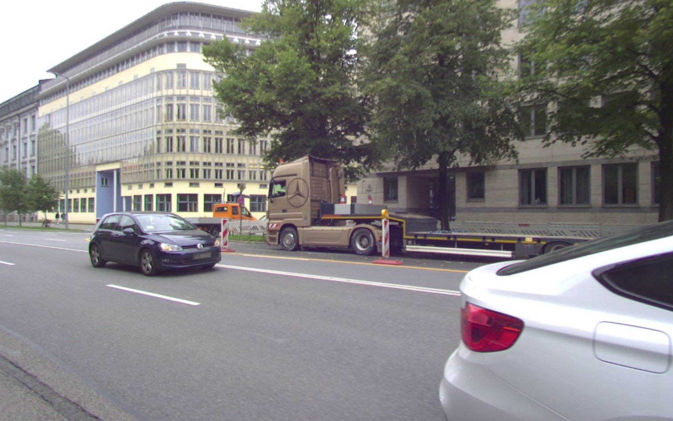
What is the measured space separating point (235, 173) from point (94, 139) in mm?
23658

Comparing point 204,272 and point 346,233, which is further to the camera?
point 346,233

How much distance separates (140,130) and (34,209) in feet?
43.8

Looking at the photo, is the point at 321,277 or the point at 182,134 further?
the point at 182,134

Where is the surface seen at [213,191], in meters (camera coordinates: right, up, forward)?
(-13.38, 2.04, 47.99)

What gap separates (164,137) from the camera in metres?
47.5

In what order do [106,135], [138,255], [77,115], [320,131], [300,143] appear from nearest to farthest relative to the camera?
[138,255] → [320,131] → [300,143] → [106,135] → [77,115]

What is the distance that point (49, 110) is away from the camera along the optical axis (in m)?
68.0

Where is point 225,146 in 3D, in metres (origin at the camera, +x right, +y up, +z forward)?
(-12.25, 6.79, 48.30)

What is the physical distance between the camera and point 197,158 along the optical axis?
155 feet

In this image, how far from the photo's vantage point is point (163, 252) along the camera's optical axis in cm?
1059

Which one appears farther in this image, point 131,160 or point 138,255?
point 131,160

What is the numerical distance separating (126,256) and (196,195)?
1514 inches

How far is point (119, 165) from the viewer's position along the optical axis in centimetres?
5314

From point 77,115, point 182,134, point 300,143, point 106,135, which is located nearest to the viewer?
point 300,143

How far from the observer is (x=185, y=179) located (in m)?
47.1

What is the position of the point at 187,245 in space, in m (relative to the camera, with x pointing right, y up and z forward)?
(-3.83, -0.88, 11.31)

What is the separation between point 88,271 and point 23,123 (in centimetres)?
8259

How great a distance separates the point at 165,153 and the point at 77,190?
22.7 meters

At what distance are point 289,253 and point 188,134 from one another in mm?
33775

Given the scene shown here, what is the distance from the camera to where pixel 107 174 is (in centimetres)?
5529

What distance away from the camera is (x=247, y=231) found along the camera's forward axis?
31697 millimetres

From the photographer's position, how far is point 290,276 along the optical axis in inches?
405
